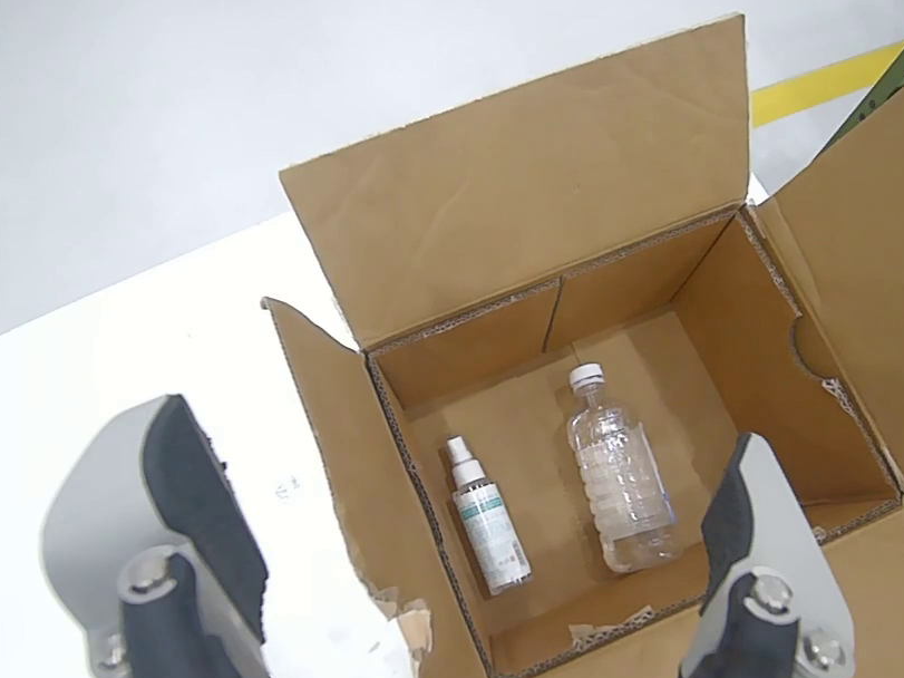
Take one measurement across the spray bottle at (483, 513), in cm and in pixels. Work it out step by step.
Actual size ≈ 13.9 cm
Endpoints: (453, 437), (512, 586)
Size in pixels = sqrt((512 - 453)^2 + (586 - 437)^2) = 160 px
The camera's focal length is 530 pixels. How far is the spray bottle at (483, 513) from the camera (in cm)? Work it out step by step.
Distance = focal length * actual size / size in pixels = 530 * 13.9 / 160 = 46.0 cm
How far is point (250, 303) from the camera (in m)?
0.554
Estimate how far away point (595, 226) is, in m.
0.371
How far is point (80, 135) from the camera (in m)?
1.311
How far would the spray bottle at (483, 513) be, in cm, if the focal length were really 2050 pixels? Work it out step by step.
Distance = focal length * actual size / size in pixels = 2050 * 13.9 / 160 = 178.1 cm
